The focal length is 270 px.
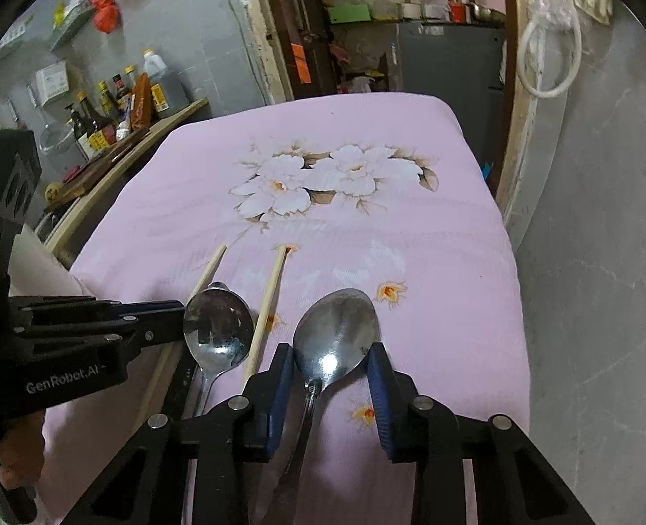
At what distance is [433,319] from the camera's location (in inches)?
5.01

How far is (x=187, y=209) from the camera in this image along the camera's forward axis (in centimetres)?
24.6

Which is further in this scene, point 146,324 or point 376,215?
point 376,215

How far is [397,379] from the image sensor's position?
0.09 m

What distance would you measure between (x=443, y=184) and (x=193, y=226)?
0.707 feet

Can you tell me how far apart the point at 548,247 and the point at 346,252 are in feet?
2.72

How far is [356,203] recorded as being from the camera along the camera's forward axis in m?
0.20

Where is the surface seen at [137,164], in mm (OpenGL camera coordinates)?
(-444, 244, -512)

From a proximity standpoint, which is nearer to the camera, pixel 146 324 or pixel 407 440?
pixel 407 440

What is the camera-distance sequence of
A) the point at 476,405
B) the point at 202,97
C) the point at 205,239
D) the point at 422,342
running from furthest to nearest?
the point at 202,97 > the point at 205,239 > the point at 422,342 > the point at 476,405

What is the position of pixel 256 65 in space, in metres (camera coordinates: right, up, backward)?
(-0.185, 0.552, -0.598)

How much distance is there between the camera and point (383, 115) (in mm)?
296

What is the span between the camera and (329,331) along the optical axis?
115 mm

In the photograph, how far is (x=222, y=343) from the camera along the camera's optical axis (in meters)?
0.13

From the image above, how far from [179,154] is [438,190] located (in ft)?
1.19

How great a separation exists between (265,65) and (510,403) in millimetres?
833

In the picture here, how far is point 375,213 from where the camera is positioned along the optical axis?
18.7cm

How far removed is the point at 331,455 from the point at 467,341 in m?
0.08

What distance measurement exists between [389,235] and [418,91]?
1.00m

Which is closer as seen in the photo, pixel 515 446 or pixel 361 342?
pixel 515 446

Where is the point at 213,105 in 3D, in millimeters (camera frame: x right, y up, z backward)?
(-341, 497, -703)

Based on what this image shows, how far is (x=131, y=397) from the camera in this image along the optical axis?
0.406ft

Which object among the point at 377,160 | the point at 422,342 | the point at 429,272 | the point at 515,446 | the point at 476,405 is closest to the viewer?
the point at 515,446
